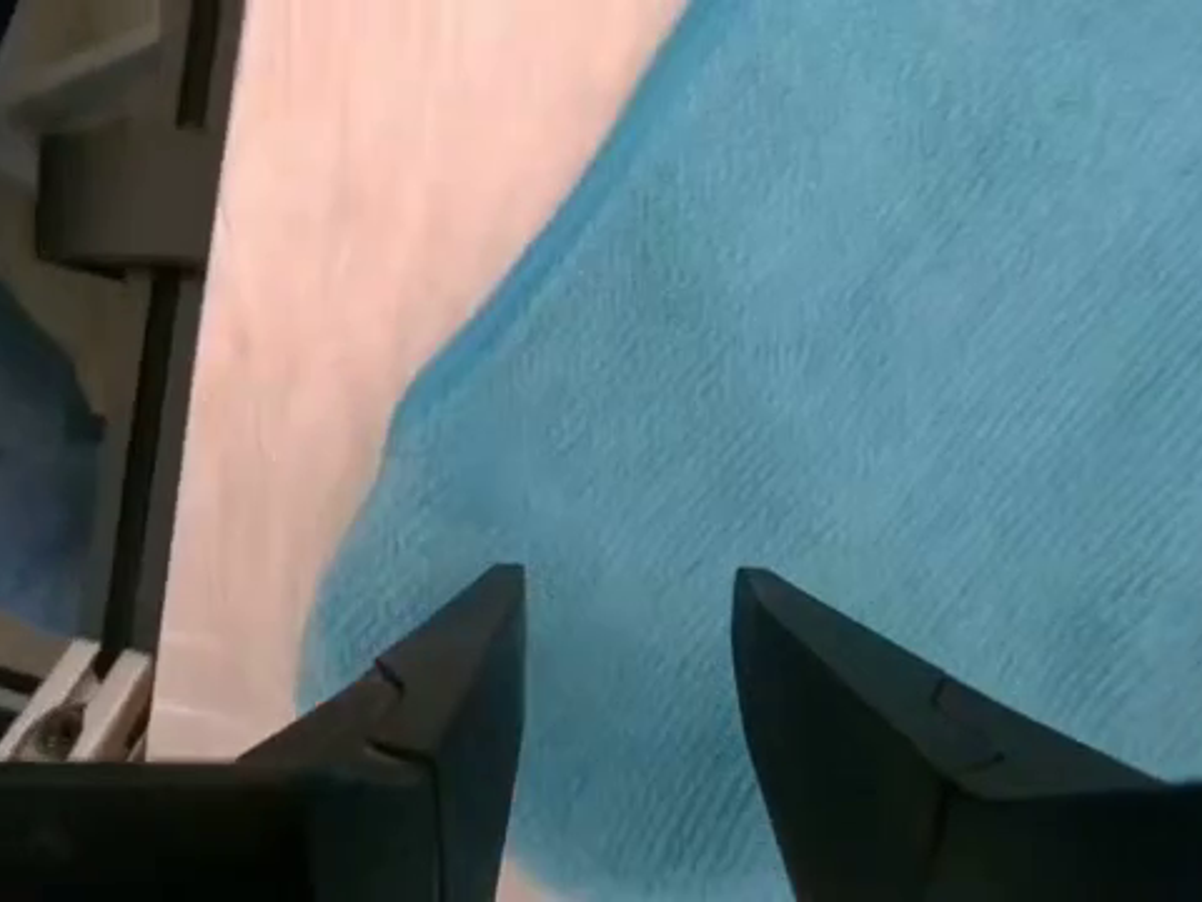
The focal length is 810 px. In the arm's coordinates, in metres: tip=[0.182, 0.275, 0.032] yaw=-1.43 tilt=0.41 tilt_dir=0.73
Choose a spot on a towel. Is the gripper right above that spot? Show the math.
Towel: at (910, 342)
Going straight down, the gripper lands at: (659, 560)
Offset right in the picture ≈ 0.039 m
Offset up in the picture ≈ 0.036 m
Picture right, in the arm's axes = (cos(yaw), sin(yaw)) = (cos(-1.43), sin(-1.43)) = (0.140, -0.990)
Picture up, in the arm's axes = (-sin(yaw), cos(yaw)) = (0.990, 0.140)
Move = offset right × picture right + offset up × picture up = 0.039 × (0.140, -0.990) + 0.036 × (0.990, 0.140) = (0.041, -0.034) m
New position = tip + move = (0.182, 0.275) + (0.041, -0.034) = (0.223, 0.241) m
Distance to move = √(0.041² + (-0.034)²) = 0.053 m
Lined up (within 0.02 m)? 0.053 ≥ 0.02, so no
